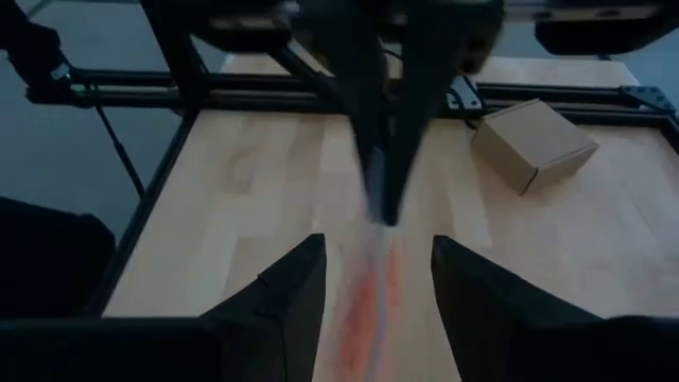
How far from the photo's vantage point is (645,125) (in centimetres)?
52.9

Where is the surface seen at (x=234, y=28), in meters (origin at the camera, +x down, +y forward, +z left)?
(-0.073, 0.153, 0.048)

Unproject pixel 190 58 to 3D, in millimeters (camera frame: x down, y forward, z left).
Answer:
(-194, 499, 222)

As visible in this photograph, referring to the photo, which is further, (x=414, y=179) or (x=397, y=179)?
(x=414, y=179)

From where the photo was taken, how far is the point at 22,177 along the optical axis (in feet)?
4.461

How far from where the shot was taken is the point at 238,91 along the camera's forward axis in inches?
22.50

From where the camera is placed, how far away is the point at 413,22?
0.114 metres

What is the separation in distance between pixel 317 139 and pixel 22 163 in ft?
5.154

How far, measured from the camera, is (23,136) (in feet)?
4.966

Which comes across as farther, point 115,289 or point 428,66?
point 115,289

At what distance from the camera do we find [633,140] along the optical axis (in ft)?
1.683

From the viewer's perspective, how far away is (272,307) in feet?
0.206

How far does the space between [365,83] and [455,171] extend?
376 millimetres

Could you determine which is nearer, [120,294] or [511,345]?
[511,345]

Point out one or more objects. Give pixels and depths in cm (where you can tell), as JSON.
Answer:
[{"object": "hanging bag", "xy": [370, 292]}, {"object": "small cardboard box", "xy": [530, 143], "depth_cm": 43.4}]

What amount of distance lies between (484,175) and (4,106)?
218.1cm

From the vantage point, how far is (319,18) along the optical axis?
4.75 inches

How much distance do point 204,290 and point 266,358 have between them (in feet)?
1.150
